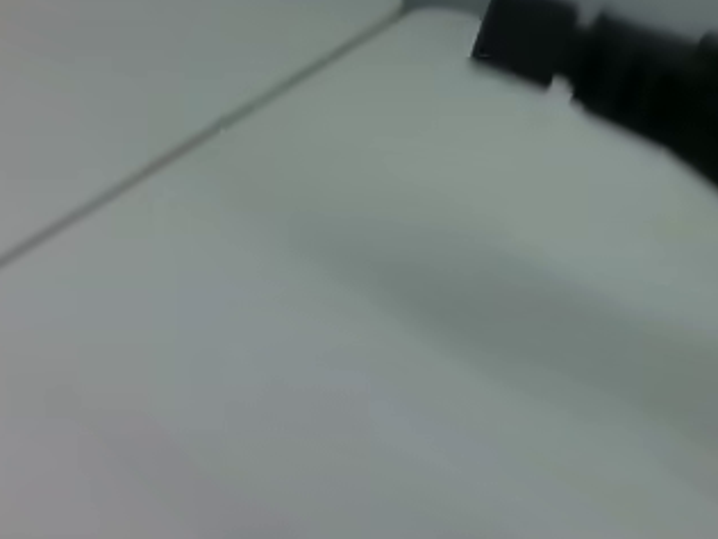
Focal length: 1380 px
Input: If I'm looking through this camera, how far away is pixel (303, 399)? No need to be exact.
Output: About 47 cm
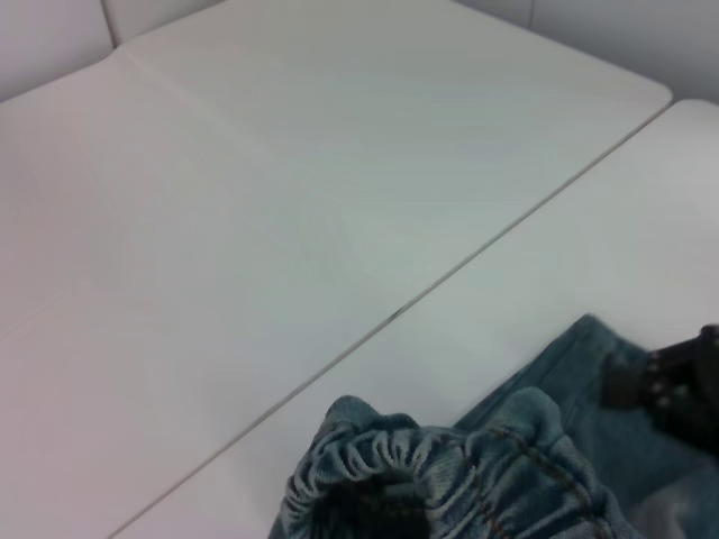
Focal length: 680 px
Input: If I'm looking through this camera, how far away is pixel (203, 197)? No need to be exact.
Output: About 69 cm
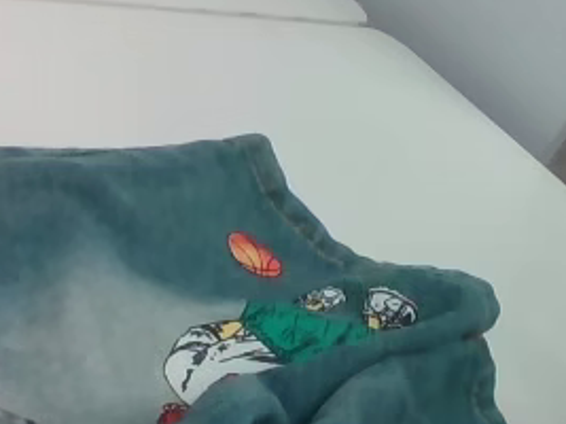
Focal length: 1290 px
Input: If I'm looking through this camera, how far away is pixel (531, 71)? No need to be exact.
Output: About 97 cm
